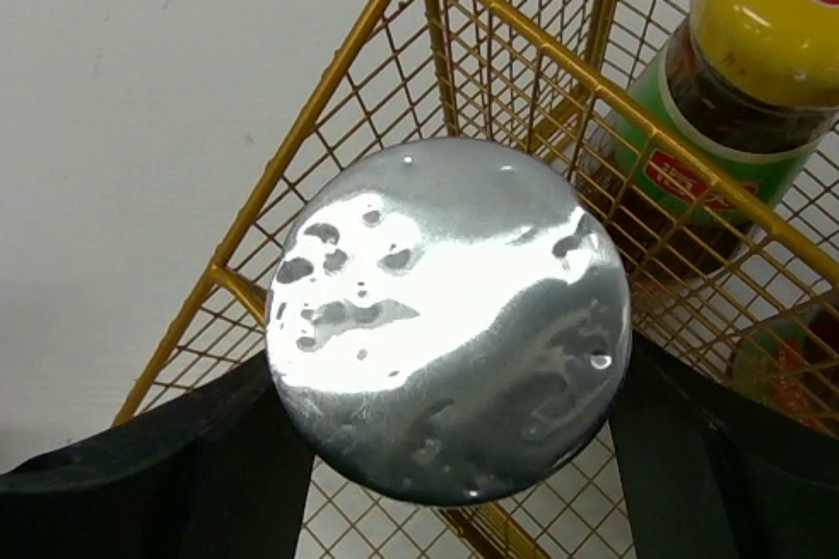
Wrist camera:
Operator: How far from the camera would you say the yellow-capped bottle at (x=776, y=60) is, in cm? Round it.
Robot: It's roughly 9 cm from the lens.
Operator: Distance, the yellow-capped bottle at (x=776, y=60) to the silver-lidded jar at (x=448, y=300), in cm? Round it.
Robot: Roughly 6 cm.
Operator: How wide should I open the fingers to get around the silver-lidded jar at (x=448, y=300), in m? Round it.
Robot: Looks like 0.05 m.
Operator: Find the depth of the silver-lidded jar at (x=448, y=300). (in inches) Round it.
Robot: Roughly 4 in.
